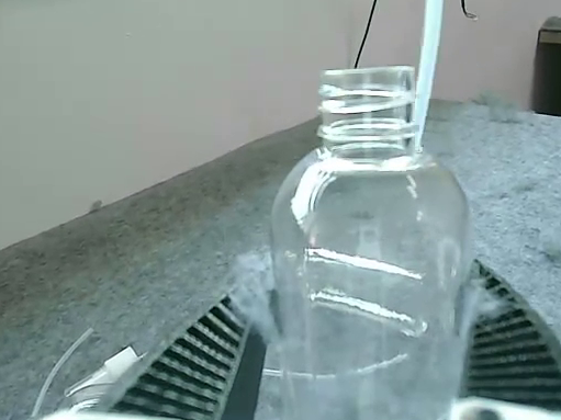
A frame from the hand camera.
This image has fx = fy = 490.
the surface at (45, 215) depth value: 483 millimetres.
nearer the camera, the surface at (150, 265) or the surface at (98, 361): The surface at (98, 361).
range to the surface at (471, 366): 93 millimetres.
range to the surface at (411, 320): 112 millimetres.
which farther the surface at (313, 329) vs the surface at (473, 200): The surface at (473, 200).
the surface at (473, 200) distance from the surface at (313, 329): 362 millimetres.
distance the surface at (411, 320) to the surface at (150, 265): 327 millimetres.
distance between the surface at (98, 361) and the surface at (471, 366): 281 millimetres.
